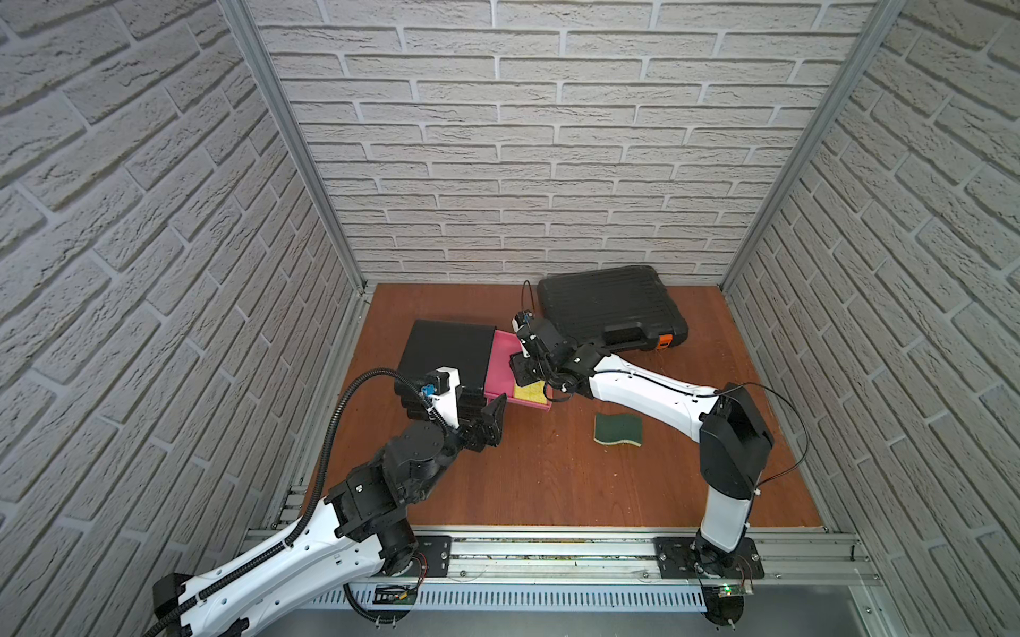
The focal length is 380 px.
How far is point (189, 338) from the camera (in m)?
0.630
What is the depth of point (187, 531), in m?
0.638
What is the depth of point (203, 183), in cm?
65.1
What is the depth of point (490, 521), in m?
0.803
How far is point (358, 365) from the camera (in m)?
1.043
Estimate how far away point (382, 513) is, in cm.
50.0
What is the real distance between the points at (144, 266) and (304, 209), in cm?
46.5
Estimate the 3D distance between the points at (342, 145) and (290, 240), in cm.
26.2
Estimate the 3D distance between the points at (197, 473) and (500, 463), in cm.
55.3
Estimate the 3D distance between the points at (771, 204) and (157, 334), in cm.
131.8
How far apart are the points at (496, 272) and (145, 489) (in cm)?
92.2
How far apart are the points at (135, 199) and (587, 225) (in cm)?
93.6
